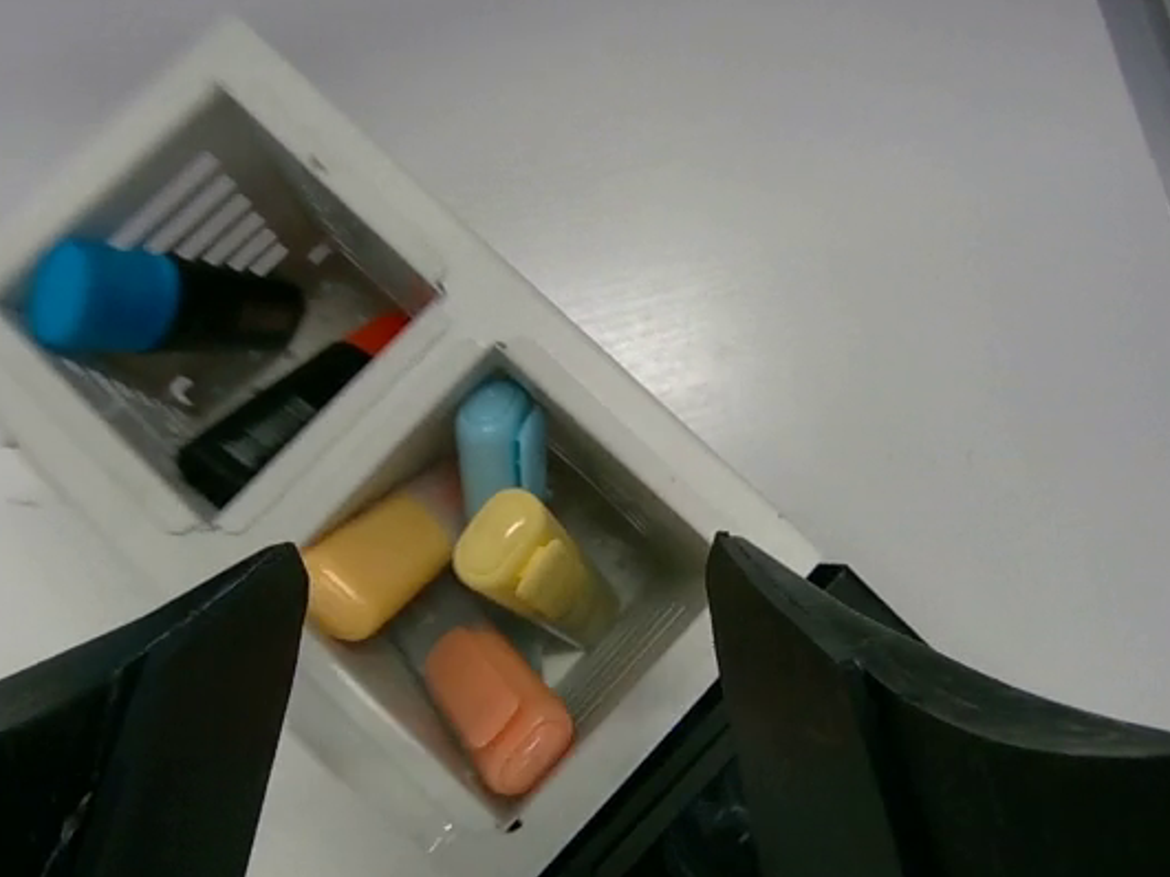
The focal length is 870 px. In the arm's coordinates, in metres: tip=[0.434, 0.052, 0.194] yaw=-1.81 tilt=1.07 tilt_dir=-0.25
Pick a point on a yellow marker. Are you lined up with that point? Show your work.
Yellow marker: pixel (514, 556)
Going straight down, the gripper lands at: (507, 569)
Gap right in the picture ≈ 0.001 m
Gap up in the picture ≈ 0.002 m
Picture right, in the arm's axes = (cos(yaw), sin(yaw)) = (cos(-1.81), sin(-1.81)) = (-0.237, -0.972)
Picture up, in the arm's axes = (-sin(yaw), cos(yaw)) = (0.972, -0.237)
Move = gap right × picture right + gap up × picture up = 0.001 × (-0.237, -0.972) + 0.002 × (0.972, -0.237) = (0.002, -0.001) m
Goal = tip + move = (0.434, 0.052) + (0.002, -0.001) = (0.436, 0.051) m
Length of the move = √(0.002² + (-0.001)²) = 0.002 m
Lined up (within 0.02 m)? 0.002 < 0.02, so yes
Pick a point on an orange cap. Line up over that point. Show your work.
Orange cap: pixel (510, 717)
Going straight down, the gripper lands at: (507, 569)
Gap right in the picture ≈ 0.000 m
Gap up in the picture ≈ -0.031 m
Picture right, in the arm's axes = (cos(yaw), sin(yaw)) = (cos(-1.81), sin(-1.81)) = (-0.237, -0.972)
Picture up, in the arm's axes = (-sin(yaw), cos(yaw)) = (0.972, -0.237)
Move = gap right × picture right + gap up × picture up = 0.000 × (-0.237, -0.972) + (-0.031) × (0.972, -0.237) = (-0.030, 0.007) m
Goal = tip + move = (0.434, 0.052) + (-0.030, 0.007) = (0.404, 0.059) m
Length of the move = √((-0.030)² + 0.007²) = 0.031 m
Lined up already (within 0.02 m)? 0.031 ≥ 0.02, so no
